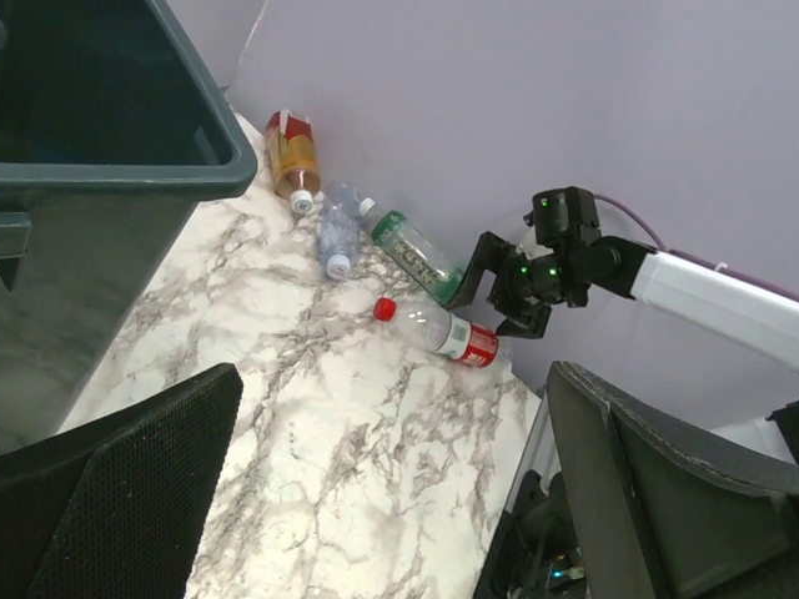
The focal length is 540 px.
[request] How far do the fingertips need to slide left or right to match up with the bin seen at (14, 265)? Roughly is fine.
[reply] My estimate is 14 cm left.
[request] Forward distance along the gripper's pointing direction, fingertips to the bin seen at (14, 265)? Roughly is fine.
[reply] Still 6 cm.
